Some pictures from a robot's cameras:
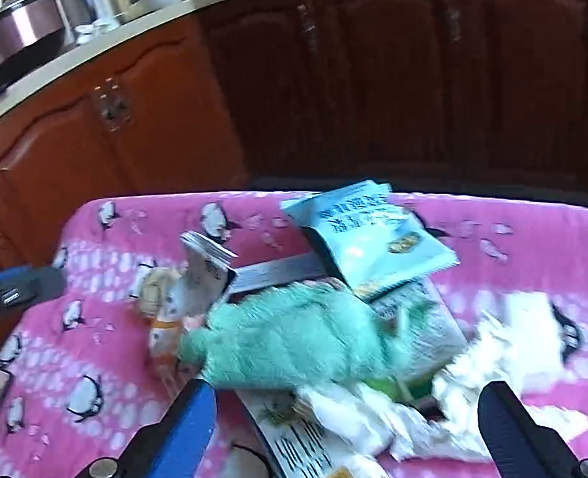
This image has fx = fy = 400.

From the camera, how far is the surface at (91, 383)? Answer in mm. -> 338 mm
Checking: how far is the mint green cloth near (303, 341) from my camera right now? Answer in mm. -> 197 mm
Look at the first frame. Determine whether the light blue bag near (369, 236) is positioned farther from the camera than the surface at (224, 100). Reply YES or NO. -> NO
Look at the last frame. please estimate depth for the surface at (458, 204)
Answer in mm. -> 305 mm
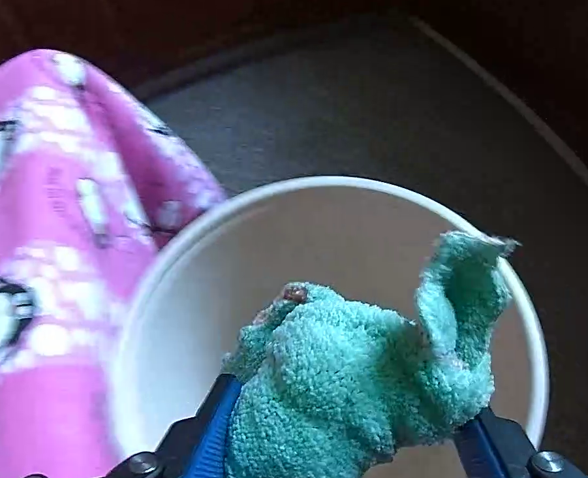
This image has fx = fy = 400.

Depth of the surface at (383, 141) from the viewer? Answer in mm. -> 943 mm
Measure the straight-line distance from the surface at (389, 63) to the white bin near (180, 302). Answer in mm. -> 1064 mm
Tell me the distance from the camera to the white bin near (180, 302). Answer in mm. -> 292 mm
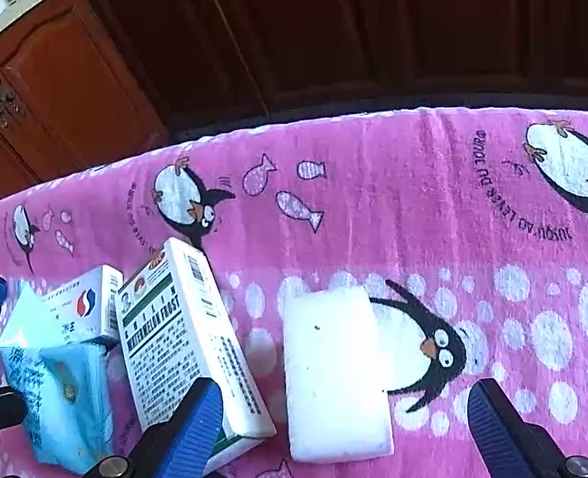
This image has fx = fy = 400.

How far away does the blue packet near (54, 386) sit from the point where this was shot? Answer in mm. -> 168 mm
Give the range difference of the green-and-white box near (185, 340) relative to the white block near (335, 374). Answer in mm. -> 37 mm
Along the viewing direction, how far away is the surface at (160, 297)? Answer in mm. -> 180 mm
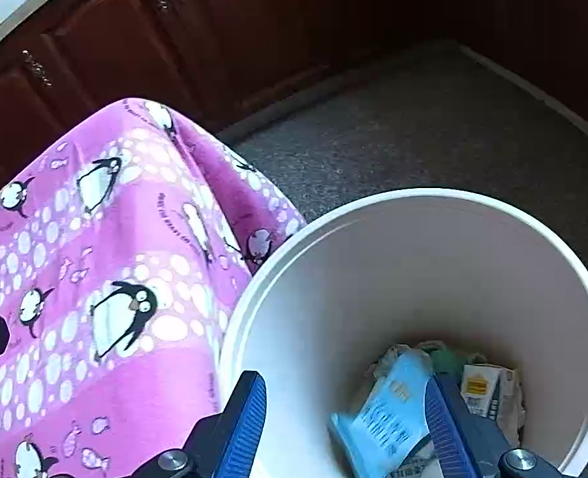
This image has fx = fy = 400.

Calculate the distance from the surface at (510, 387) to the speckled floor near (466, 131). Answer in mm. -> 831 mm
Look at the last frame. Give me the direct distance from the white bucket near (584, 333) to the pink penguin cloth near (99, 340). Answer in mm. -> 309 mm
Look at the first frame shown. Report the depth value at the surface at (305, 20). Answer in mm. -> 1037 mm
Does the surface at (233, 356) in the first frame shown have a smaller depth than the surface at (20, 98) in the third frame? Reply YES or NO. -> YES
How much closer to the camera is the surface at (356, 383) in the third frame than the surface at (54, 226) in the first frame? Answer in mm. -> 709 mm
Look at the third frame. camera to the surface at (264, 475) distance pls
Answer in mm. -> 149 mm
